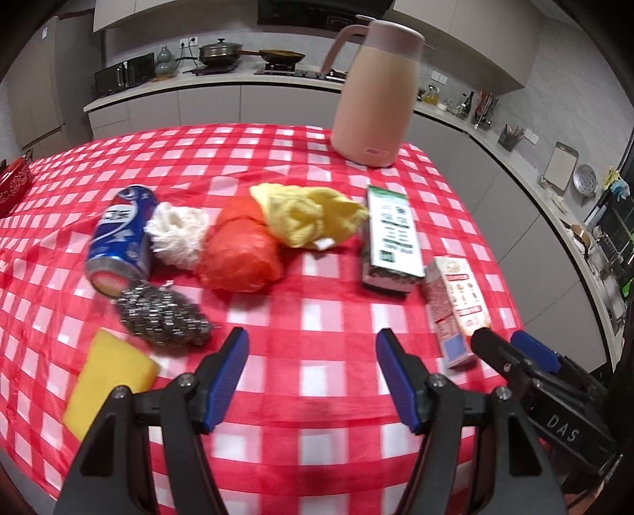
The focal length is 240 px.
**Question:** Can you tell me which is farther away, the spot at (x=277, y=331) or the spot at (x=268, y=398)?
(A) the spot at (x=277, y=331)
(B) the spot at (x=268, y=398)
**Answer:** A

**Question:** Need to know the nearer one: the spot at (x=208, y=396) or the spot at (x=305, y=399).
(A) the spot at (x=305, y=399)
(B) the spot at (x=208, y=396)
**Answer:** B

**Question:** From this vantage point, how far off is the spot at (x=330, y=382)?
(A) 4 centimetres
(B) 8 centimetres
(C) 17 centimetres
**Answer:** C

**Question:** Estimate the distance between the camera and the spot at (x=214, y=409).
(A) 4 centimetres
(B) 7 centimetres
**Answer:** B

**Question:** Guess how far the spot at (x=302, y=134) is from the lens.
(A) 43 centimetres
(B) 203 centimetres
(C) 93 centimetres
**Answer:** A

